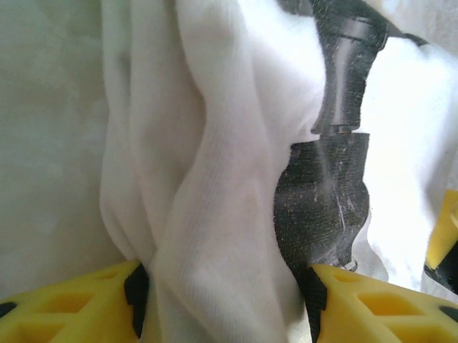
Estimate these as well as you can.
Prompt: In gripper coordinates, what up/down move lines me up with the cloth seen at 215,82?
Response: 0.061 meters up

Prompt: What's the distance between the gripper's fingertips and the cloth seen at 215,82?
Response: 0.062 meters

